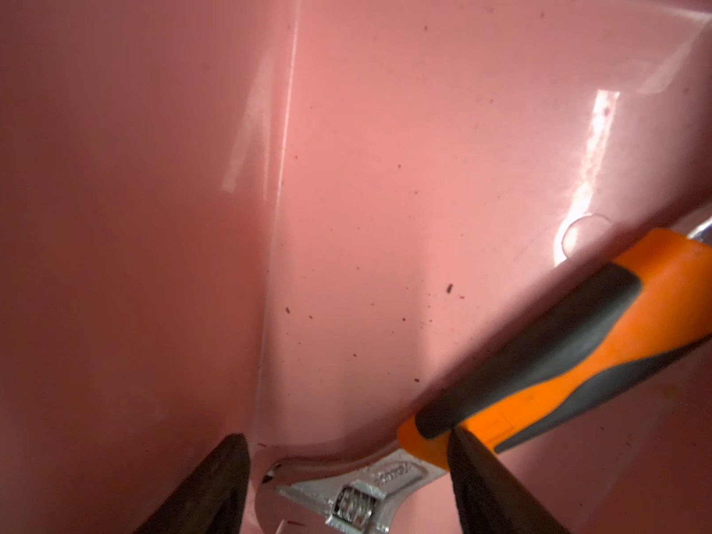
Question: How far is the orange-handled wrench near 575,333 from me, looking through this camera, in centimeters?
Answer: roughly 7.9 centimeters

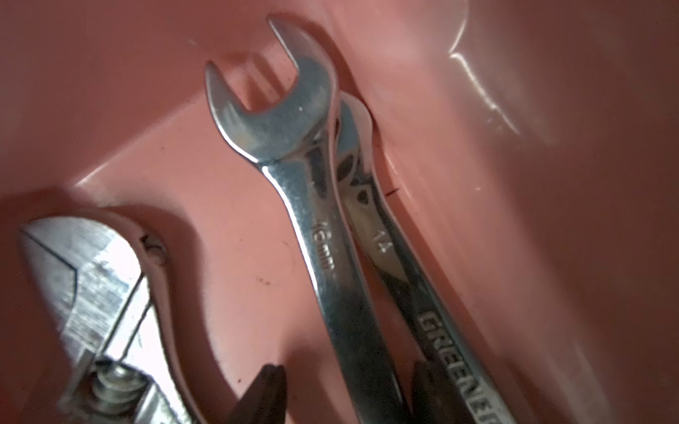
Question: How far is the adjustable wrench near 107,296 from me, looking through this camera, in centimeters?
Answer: roughly 9.4 centimeters

